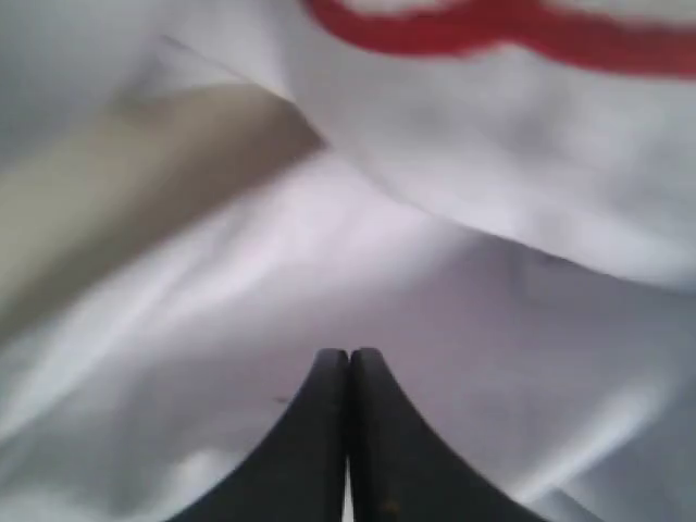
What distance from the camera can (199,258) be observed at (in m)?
0.163

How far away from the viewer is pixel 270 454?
76mm

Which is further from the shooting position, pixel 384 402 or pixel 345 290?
pixel 345 290

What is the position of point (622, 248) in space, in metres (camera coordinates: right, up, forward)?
(0.087, -0.002, 0.170)

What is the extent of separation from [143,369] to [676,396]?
169 mm

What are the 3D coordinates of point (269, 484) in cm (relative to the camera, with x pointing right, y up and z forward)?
(-1.0, -3.1, 6.8)

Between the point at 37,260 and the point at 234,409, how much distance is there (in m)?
0.073

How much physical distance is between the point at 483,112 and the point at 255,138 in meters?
0.073

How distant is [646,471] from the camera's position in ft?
0.565

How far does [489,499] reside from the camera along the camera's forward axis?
65 millimetres

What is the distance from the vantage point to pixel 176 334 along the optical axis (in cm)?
16.4

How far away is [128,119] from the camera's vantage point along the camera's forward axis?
164 mm

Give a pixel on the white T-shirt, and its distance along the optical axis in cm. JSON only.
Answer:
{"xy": [457, 273], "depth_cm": 17.1}

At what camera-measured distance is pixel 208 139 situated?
0.166 meters

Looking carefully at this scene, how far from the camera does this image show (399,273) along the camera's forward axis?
0.556 feet

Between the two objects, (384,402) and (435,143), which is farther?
(435,143)

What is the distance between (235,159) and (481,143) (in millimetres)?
78
